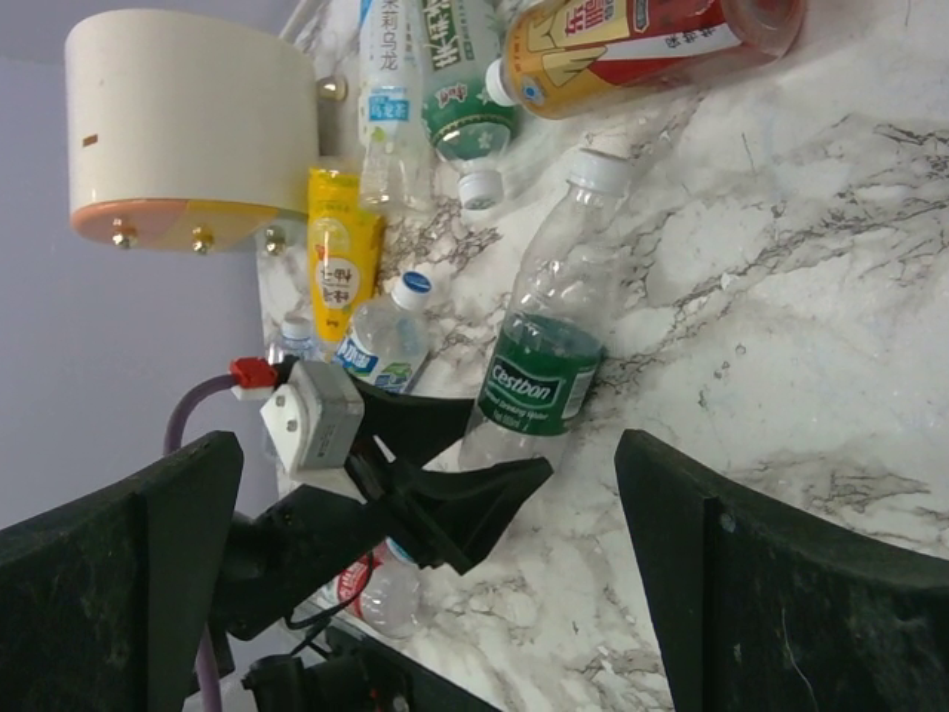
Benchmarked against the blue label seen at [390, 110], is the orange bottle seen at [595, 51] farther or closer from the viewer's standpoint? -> closer
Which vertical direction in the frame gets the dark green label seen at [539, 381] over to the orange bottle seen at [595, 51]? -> up
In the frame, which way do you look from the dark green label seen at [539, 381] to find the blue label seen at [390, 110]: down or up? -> up
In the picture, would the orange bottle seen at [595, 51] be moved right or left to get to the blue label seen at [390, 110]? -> left
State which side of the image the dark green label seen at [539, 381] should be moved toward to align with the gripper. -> left
